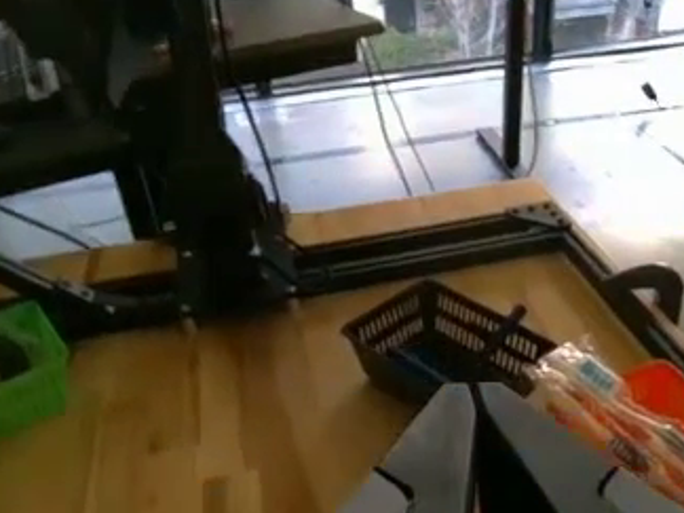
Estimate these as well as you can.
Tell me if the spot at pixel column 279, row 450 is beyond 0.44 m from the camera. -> yes
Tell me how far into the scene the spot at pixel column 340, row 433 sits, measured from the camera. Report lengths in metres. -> 0.575 m from the camera.
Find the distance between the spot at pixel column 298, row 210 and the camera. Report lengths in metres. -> About 2.794 m from the camera.
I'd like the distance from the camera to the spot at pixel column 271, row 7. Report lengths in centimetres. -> It's 128.2 cm away.
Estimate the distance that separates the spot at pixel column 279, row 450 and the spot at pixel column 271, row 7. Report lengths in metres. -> Approximately 0.943 m.
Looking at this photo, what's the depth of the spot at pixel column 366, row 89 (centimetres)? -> Maybe 391.1 cm.
